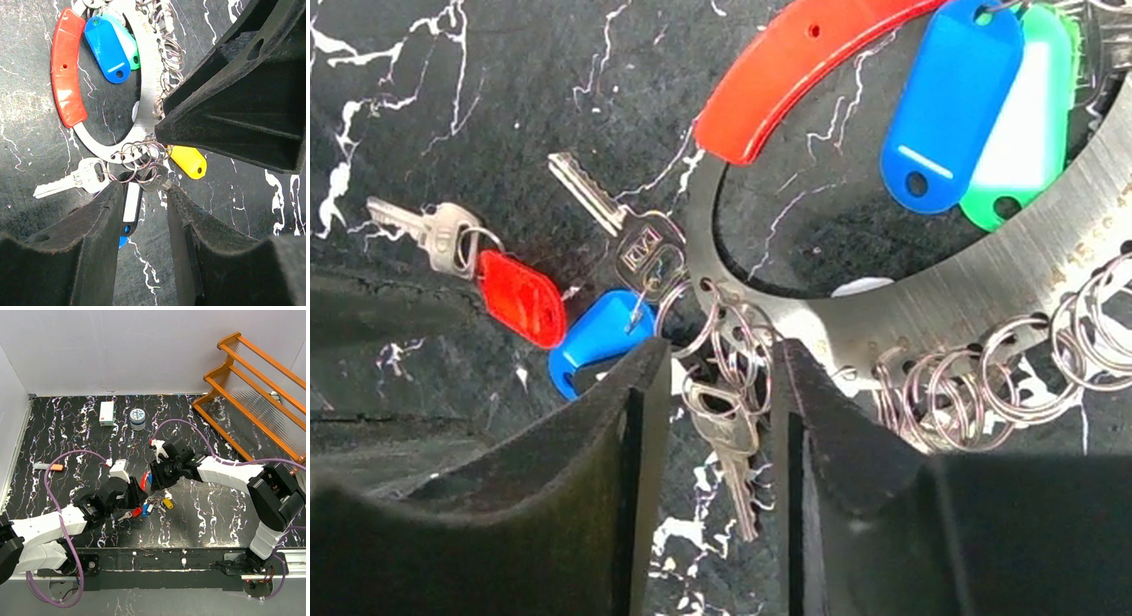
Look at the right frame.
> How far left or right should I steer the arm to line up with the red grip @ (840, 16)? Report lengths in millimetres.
Best guess: 28 millimetres right.
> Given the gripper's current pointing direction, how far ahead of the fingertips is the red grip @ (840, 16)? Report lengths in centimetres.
Still 6.5 centimetres.
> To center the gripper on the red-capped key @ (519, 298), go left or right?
That's left.
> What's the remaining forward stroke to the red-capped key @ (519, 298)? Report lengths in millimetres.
Estimated 53 millimetres.
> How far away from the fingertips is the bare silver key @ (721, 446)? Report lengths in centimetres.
Looks like 7.4 centimetres.
